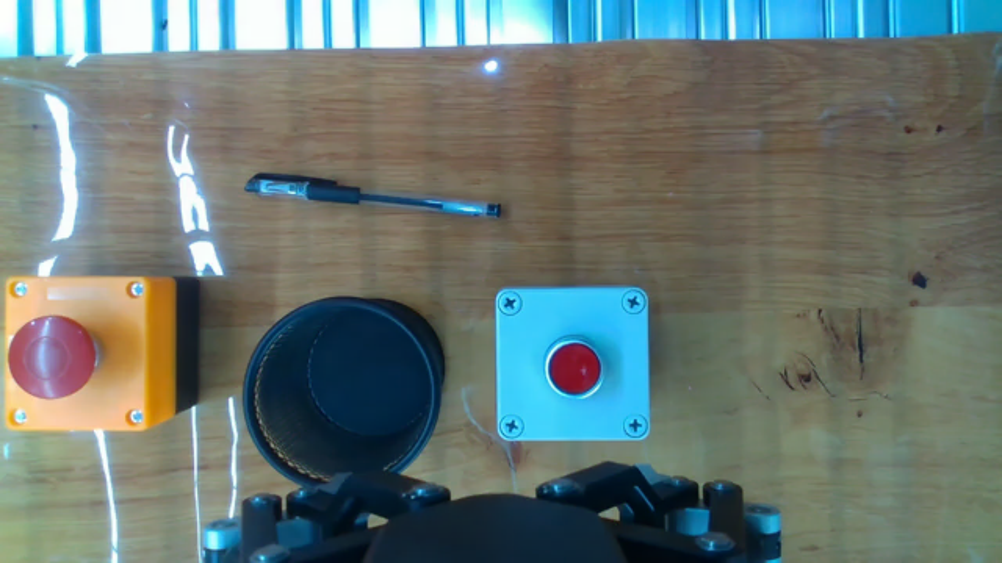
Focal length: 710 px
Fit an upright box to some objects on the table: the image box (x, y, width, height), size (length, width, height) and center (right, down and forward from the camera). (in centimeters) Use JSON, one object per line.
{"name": "orange emergency stop box", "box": [5, 277, 194, 155], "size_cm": [7.5, 7.5, 8.8], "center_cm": [-21.0, 3.6, 37.6]}

